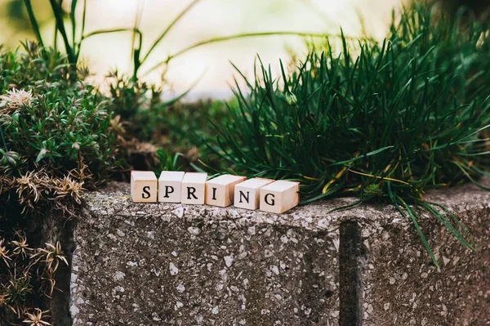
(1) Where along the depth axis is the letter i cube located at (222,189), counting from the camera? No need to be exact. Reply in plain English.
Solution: That's 55 centimeters.
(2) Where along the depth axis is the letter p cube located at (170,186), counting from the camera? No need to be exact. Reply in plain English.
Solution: That's 56 centimeters.
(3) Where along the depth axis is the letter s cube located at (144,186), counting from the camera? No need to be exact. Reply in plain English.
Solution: That's 56 centimeters.
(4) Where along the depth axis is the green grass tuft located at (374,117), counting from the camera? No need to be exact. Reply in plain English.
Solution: That's 58 centimeters.
